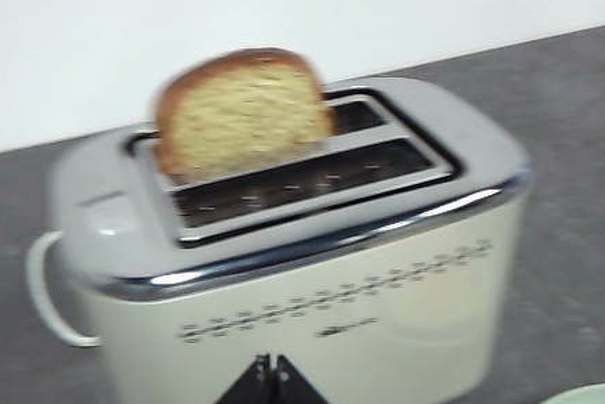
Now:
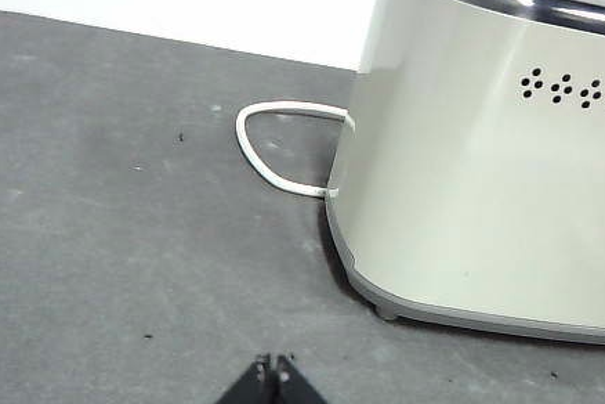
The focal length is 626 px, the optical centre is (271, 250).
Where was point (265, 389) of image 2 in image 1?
on the gripper
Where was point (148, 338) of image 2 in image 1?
out of view
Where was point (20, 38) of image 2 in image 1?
out of view
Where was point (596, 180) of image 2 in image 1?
hidden
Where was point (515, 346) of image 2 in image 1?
out of view
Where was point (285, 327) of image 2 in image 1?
out of view
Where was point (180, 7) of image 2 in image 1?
out of view
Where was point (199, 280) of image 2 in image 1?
out of view
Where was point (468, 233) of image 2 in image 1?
out of view
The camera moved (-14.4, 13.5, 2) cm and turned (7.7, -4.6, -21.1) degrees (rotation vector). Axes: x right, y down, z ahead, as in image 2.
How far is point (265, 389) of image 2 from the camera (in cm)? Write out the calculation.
In image 1: it moves with the camera, so can't triangulate
Estimated depth ≈ 11.2 cm
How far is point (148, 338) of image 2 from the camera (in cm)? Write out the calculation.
In image 1: out of view, so can't triangulate
Estimated depth ≈ 31.2 cm
